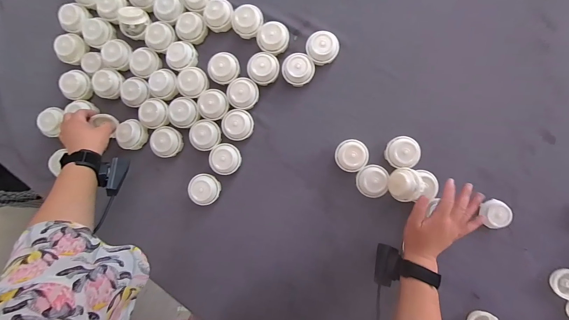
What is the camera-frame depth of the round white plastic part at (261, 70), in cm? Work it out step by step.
Opposite edges: (263, 52), (263, 85)
Physical size parallel to the image plane ≈ 7.2 cm
Apparent size = 85 - 52 = 33 px
Focal length ≈ 250 px
Depth = focal length × physical size / apparent size = 250 × 7.2 / 33 = 54.5 cm
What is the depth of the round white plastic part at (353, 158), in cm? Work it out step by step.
Opposite edges: (334, 155), (369, 155)
Physical size parallel to the image plane ≈ 7.2 cm
Apparent size = 369 - 334 = 35 px
Depth = focal length × physical size / apparent size = 250 × 7.2 / 35 = 51.4 cm
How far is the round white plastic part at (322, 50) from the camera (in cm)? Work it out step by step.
Opposite edges: (322, 30), (322, 65)
Physical size parallel to the image plane ≈ 7.4 cm
Apparent size = 65 - 30 = 35 px
Depth = focal length × physical size / apparent size = 250 × 7.4 / 35 = 52.9 cm
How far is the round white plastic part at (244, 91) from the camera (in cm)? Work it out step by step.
Opposite edges: (226, 93), (259, 93)
Physical size parallel to the image plane ≈ 7.2 cm
Apparent size = 259 - 226 = 33 px
Depth = focal length × physical size / apparent size = 250 × 7.2 / 33 = 54.5 cm
